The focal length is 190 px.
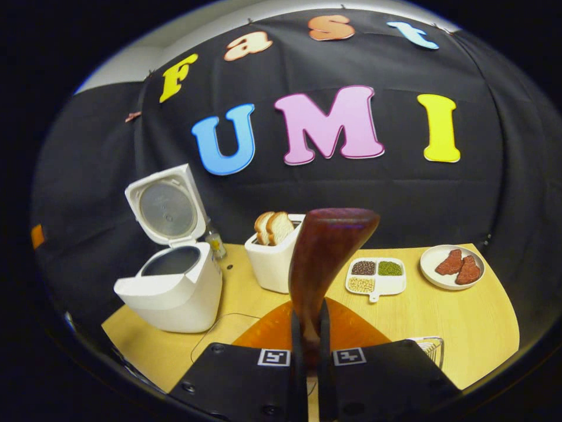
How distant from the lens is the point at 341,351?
0.059m

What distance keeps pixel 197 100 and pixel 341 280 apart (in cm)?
98.1

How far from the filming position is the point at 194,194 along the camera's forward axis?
46.4 cm

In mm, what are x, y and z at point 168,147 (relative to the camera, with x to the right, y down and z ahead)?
(-548, -341, 738)

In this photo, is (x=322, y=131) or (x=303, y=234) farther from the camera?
(x=322, y=131)

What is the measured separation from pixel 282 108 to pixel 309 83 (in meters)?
0.153

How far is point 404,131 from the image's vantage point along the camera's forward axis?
48.4 cm

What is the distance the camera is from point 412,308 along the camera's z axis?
276 millimetres

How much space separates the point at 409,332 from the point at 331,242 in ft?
1.171

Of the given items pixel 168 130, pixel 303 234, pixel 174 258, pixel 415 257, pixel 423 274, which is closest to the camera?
pixel 303 234

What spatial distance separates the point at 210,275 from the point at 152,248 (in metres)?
0.734

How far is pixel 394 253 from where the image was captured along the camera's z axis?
0.485 metres

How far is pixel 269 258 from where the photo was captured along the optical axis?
0.423 m

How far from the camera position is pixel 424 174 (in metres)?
0.505

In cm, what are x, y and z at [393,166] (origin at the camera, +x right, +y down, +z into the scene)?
(37.4, -17.8, 54.3)

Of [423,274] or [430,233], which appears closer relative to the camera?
[423,274]

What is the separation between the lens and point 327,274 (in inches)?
3.28

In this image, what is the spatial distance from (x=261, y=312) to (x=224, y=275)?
0.848 ft

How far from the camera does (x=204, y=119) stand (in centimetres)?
69.5

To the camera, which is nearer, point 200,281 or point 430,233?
point 200,281

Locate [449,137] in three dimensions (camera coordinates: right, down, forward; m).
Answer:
(0.584, -0.313, 0.418)

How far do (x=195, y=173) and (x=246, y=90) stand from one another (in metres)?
0.460

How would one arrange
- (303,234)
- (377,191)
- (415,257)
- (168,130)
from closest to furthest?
(303,234) → (415,257) → (377,191) → (168,130)
